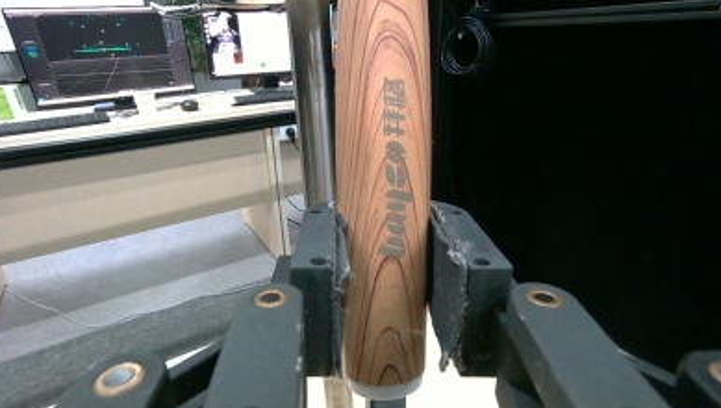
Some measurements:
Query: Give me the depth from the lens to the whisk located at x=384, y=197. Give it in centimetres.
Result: Roughly 9cm.
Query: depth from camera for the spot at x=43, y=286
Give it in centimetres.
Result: Roughly 173cm.
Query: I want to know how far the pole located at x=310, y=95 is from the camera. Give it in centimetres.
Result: Roughly 17cm.
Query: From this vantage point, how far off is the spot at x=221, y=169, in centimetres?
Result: Roughly 160cm.
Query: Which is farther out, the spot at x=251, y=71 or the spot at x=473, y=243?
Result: The spot at x=251, y=71.
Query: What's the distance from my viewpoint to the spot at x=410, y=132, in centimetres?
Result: Roughly 9cm.
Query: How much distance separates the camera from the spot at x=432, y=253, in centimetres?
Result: Roughly 10cm.
